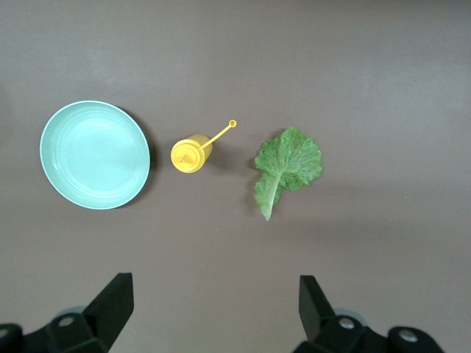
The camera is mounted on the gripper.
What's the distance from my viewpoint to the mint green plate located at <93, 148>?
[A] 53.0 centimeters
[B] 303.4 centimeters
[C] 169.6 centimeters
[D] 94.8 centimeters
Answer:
[A] 53.0 centimeters
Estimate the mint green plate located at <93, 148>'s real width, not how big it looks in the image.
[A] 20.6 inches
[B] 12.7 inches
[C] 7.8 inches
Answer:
[C] 7.8 inches
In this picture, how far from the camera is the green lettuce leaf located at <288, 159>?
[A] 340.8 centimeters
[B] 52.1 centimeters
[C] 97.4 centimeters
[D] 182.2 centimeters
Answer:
[B] 52.1 centimeters
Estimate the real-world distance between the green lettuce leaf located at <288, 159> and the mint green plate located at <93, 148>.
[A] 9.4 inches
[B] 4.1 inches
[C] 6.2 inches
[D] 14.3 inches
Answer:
[D] 14.3 inches
